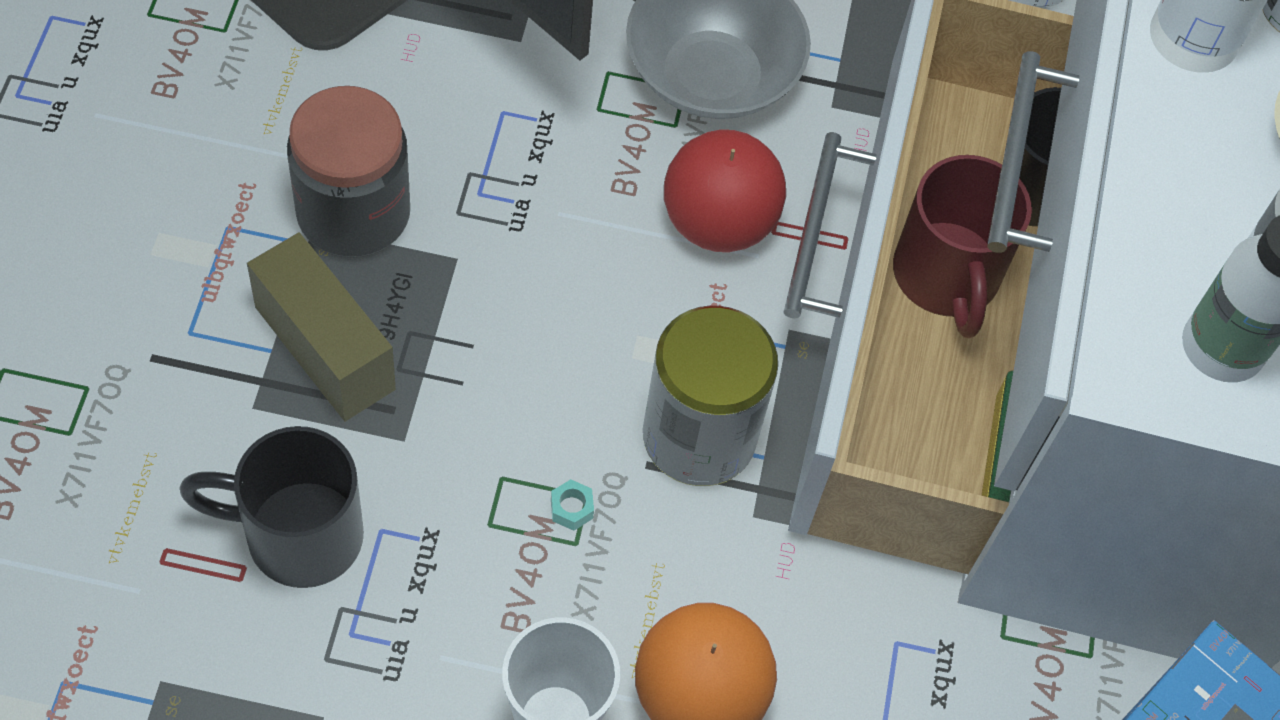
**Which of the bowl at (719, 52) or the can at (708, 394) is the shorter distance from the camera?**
The can, I think.

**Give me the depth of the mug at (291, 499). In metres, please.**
It's 1.23 metres away.

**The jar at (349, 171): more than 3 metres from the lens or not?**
No

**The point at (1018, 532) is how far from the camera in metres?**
Approximately 1.13 metres.

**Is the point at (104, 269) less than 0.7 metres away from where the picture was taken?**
No

